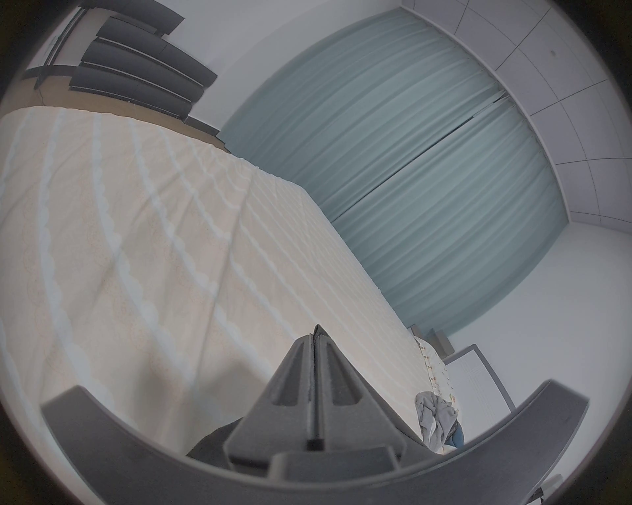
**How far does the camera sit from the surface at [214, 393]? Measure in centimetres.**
11.7

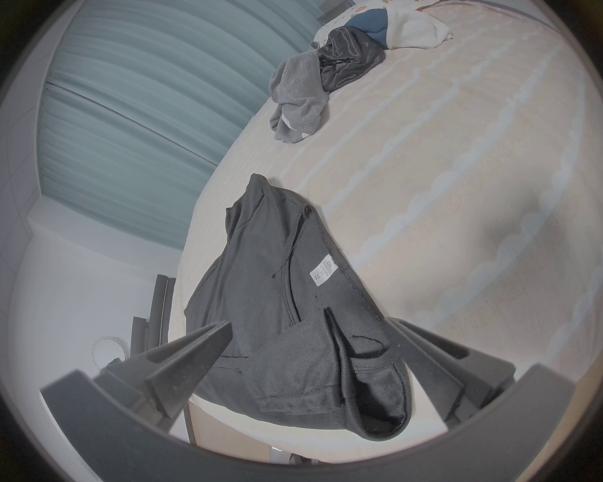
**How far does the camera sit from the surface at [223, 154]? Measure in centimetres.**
134.5

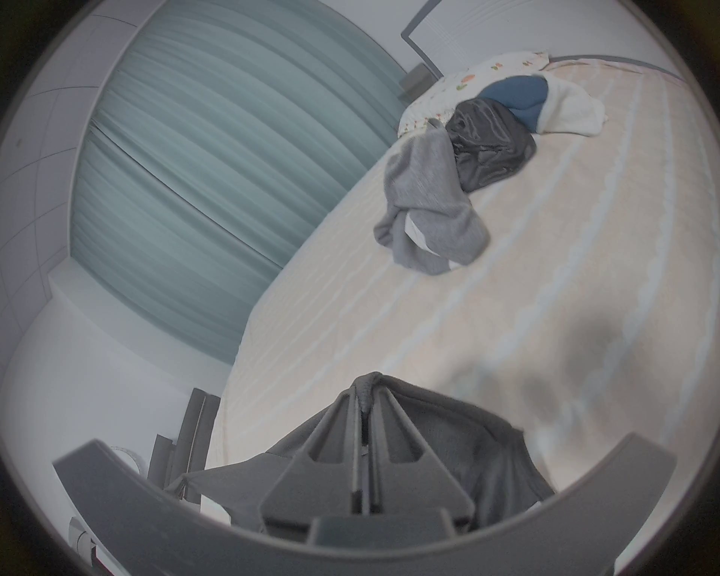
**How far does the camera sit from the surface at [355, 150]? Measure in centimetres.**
113.0

